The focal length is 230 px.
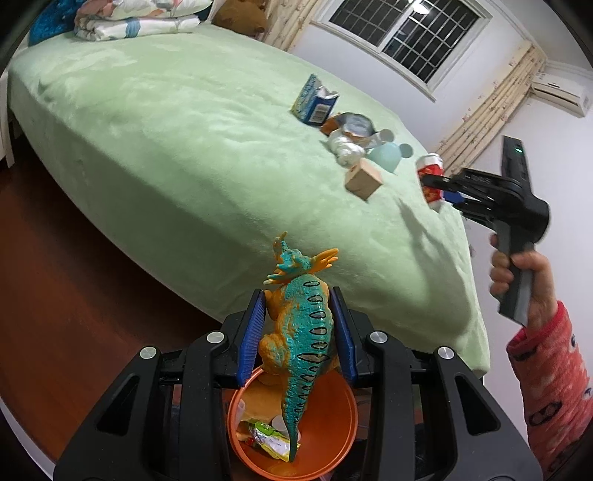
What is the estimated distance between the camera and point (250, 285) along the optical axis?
10.35 inches

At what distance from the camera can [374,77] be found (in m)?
1.779

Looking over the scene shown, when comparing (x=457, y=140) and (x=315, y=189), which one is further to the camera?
(x=457, y=140)

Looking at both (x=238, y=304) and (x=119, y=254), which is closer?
(x=238, y=304)

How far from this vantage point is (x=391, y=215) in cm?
28.4

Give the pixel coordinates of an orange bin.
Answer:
(334, 444)

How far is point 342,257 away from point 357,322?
0.443ft

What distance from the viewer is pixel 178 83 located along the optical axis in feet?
0.854

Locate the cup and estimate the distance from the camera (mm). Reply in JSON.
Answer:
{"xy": [430, 174], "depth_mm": 255}

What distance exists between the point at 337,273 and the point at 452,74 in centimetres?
259.2

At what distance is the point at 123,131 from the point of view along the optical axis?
0.189 metres

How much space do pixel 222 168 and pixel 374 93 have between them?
2.376m

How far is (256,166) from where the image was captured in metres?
0.222

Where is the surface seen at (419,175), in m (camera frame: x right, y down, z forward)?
(0.163, -0.088, 0.268)

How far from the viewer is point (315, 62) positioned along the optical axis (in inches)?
71.89

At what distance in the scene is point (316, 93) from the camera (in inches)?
12.51

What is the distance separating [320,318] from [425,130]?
8.501 feet

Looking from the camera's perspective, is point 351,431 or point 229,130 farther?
point 351,431

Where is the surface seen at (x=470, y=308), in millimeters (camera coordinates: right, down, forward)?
(268, 106, 269)
